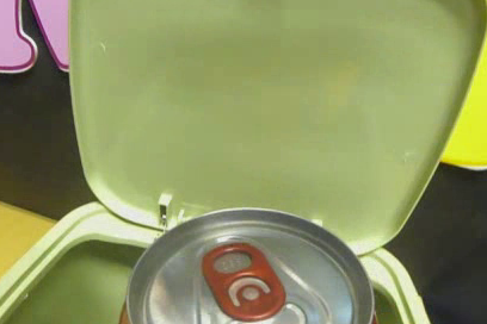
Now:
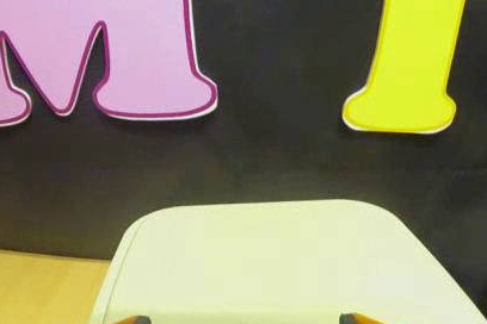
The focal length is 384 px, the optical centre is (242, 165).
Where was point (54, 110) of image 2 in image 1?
[57, 63]
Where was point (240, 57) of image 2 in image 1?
hidden
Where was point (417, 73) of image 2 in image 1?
[477, 96]
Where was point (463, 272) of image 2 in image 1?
out of view
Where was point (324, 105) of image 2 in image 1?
hidden
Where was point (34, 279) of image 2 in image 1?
[16, 235]
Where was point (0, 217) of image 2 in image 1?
out of view
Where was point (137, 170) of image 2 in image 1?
hidden
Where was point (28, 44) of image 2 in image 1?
out of view
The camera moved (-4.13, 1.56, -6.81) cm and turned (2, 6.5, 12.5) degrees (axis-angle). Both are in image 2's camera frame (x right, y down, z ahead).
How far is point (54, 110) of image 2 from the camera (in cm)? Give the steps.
In image 1: (57, 63)
Lens distortion: too large to triangulate
Estimated depth ≈ 45.2 cm
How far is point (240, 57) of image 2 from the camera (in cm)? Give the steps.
In image 1: hidden, so can't triangulate
Estimated depth ≈ 42.6 cm
